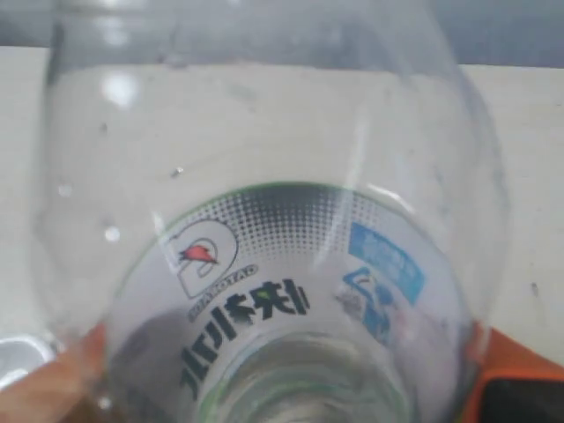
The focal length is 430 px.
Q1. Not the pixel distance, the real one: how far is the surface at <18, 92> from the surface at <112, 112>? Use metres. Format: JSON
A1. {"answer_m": 0.111}

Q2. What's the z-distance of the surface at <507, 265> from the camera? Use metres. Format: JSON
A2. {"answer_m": 0.245}

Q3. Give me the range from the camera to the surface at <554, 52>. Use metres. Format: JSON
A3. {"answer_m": 0.370}

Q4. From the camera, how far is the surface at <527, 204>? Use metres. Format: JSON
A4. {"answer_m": 0.265}

